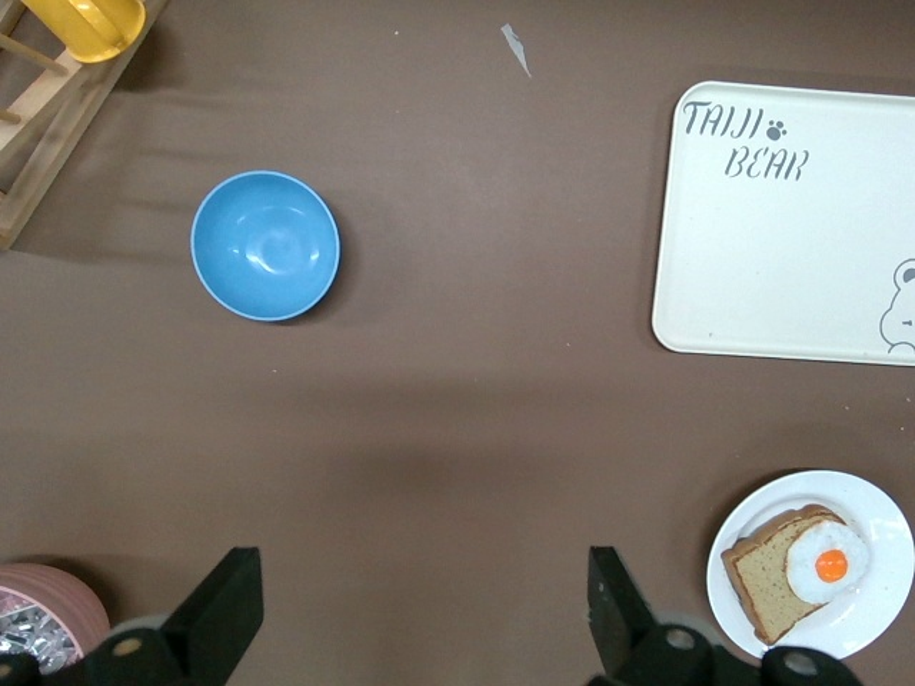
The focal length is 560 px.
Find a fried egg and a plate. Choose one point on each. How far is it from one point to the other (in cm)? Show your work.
Fried egg: at (827, 558), depth ≈ 57.3 cm
Plate: at (859, 615), depth ≈ 60.3 cm
Offset in the image plane ≈ 9.2 cm
Depth offset = 60.3 − 57.3 = 3.0 cm
Total distance = √(offset in the image plane² + depth offset²) = √(9.2² + 3.0²) = 9.7 cm
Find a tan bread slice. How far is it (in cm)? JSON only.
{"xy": [754, 563], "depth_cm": 57.4}
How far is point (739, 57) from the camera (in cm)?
54.0
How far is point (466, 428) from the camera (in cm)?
58.4
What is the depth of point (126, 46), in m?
0.465
